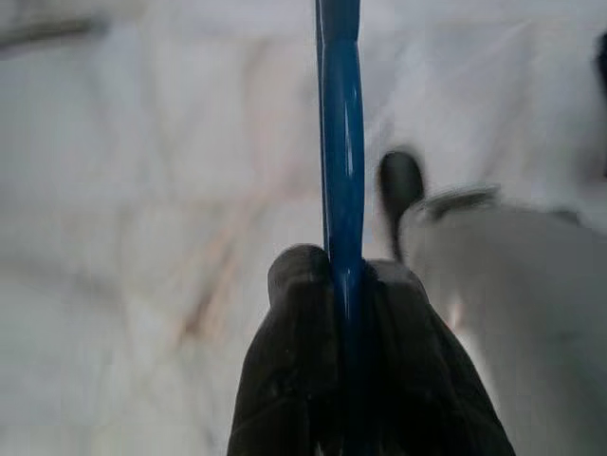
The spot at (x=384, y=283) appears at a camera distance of 8cm.
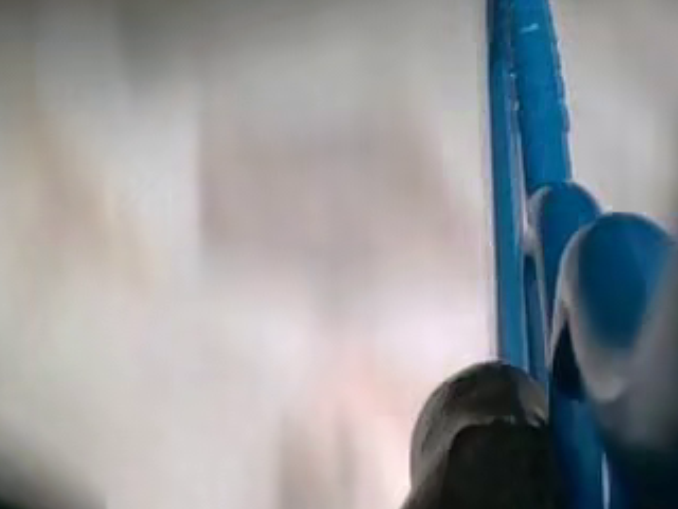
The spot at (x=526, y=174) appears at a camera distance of 12cm.
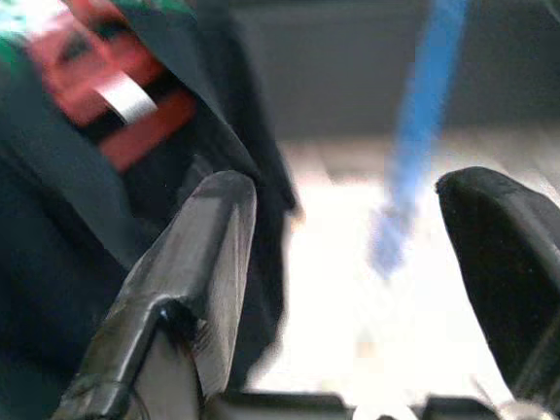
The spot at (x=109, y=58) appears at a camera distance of 25cm.
